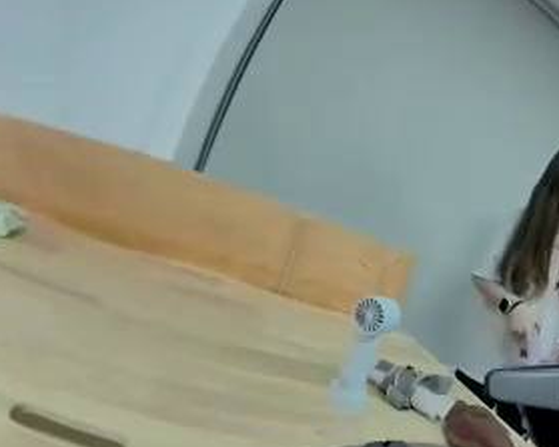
the fan located at (365, 343) depth (from camera):
41.5cm
measured depth of pixel (141, 277):
72.6cm
direct distance pixel (295, 73)–the fan located at (365, 343):
114.2cm
